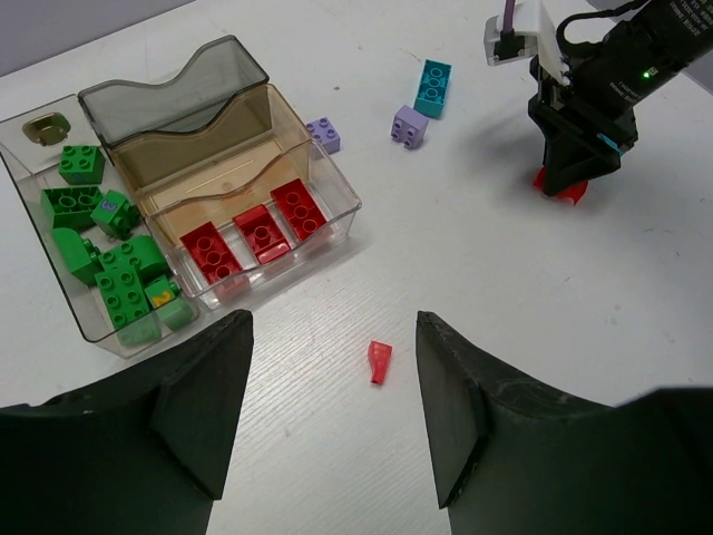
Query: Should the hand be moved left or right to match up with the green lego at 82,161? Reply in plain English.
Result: Relative to my fingers, the green lego at 82,161 is on my left.
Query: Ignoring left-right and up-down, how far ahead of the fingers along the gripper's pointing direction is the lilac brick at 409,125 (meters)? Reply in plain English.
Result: The fingertips would draw even with the lilac brick at 409,125 after a forward move of 0.32m.
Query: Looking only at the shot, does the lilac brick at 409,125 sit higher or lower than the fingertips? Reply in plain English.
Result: The lilac brick at 409,125 is higher in the shot.
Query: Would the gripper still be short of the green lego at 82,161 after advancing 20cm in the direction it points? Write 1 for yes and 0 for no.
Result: 1
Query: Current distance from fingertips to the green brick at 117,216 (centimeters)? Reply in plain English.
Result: The separation between the fingertips and the green brick at 117,216 measures 32cm.
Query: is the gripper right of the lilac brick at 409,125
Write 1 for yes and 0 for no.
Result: 0
